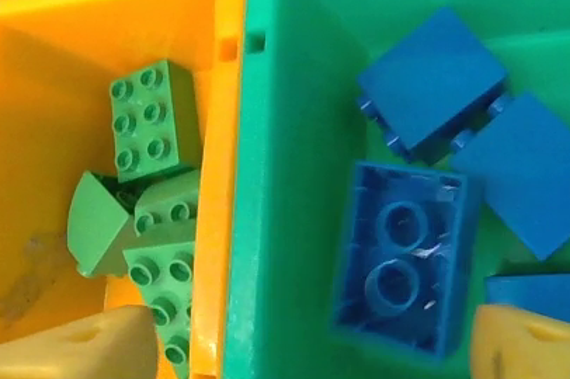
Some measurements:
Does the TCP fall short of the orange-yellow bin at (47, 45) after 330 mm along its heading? Nope.
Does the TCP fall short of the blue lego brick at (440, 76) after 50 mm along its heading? Yep.
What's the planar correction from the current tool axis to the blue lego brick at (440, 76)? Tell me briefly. 41 mm right and 11 mm up should do it.
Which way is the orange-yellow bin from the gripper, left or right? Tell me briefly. My answer: left.
